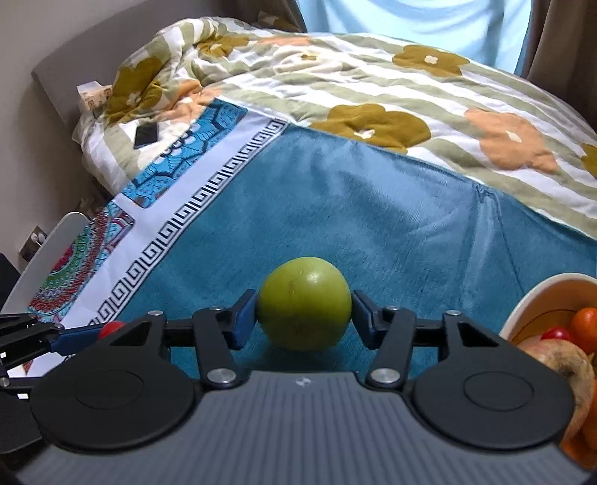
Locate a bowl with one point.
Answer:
[541,295]

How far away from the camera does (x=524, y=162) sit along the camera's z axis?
0.496 m

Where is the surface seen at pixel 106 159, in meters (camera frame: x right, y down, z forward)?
(-0.595, -0.217, 0.673)

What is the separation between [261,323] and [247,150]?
0.218 meters

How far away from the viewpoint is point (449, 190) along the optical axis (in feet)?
0.765

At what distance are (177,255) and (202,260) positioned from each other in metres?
0.027

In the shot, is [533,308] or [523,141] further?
[523,141]

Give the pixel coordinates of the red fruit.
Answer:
(112, 328)

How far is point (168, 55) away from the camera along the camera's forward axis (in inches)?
30.16

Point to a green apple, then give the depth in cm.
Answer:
(304,302), 12.4 cm

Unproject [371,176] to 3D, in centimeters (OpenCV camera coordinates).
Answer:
(6.6, -5.1, 25.4)

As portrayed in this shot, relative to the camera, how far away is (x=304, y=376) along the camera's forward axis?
0.193 ft

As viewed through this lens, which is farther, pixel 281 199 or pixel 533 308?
pixel 281 199

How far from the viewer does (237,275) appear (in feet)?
0.690

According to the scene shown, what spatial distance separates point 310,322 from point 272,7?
1.756 m

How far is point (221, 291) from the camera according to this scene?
0.669 feet

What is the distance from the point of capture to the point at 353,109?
2.157 ft

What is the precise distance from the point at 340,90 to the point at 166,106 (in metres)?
0.580

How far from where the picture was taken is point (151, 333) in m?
0.075

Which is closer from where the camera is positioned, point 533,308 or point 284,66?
point 533,308
